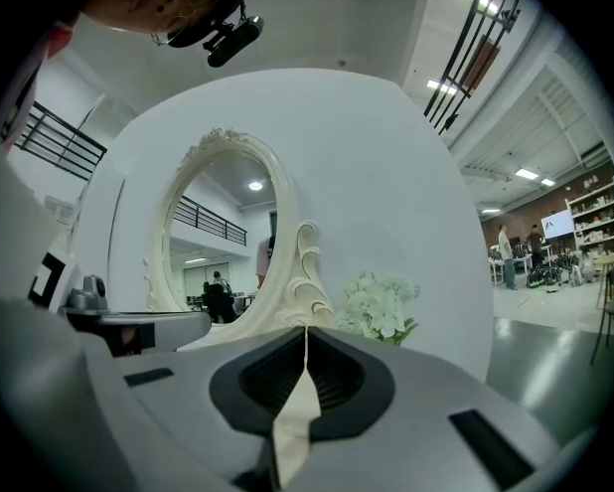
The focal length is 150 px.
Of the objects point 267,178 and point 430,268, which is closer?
point 430,268

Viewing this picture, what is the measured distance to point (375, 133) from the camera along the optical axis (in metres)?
0.425

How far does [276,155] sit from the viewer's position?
38.3 cm

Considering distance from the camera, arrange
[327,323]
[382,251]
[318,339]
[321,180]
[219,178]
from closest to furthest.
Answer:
[318,339], [327,323], [382,251], [321,180], [219,178]

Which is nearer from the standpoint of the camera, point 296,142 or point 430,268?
point 430,268

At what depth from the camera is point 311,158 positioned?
40.2cm

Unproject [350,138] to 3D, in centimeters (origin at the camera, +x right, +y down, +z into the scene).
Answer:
(13.9, -34.9, 41.8)

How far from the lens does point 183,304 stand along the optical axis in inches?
14.80

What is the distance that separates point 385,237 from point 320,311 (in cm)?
23.6

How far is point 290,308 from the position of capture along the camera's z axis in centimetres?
31.3

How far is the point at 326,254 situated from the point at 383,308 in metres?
0.179

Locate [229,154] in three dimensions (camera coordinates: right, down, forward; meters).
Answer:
(-0.278, -0.329, 0.454)

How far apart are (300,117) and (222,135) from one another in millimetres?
283

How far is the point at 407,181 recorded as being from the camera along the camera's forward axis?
0.380 m

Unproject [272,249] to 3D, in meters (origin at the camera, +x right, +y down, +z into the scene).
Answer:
(-0.081, 0.009, 0.349)

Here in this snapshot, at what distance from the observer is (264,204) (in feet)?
1.312

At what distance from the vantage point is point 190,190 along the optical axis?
0.466 meters

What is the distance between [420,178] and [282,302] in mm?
537

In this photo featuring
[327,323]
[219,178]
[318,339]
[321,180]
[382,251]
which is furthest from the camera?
[219,178]

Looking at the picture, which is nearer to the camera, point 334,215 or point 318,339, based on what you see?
point 318,339

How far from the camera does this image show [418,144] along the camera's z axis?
417 mm

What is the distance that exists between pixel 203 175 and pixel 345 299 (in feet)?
2.037

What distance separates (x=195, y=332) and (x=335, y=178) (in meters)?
0.421
